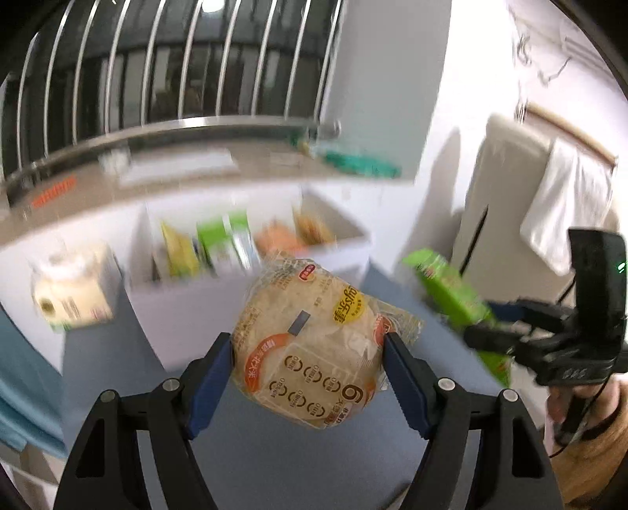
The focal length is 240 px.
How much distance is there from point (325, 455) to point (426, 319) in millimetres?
275

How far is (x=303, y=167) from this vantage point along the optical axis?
550mm

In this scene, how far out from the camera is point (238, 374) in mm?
109

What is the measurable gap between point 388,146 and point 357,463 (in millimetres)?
815

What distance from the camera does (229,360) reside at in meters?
0.108

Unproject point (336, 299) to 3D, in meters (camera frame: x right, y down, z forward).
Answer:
(0.014, 0.015, 0.124)

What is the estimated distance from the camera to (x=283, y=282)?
0.134 meters

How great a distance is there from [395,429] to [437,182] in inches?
30.86

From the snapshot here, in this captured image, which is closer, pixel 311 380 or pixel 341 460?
pixel 311 380

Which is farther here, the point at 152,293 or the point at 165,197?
the point at 165,197

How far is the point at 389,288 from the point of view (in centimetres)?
41.6

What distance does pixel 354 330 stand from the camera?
0.369 feet

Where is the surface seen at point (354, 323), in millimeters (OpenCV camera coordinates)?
(22, 25, 115)

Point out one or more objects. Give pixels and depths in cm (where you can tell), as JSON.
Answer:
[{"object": "cream-coloured pack", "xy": [71, 286]}, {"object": "round rice cracker pack", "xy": [314, 341], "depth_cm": 11.0}, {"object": "blue-grey table", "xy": [275, 463], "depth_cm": 17.2}, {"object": "white box", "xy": [185, 310], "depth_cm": 19.7}]

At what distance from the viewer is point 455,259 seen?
806 mm

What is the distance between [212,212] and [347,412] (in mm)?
350

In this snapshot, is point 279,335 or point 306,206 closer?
point 279,335

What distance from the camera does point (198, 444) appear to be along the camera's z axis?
0.559 ft
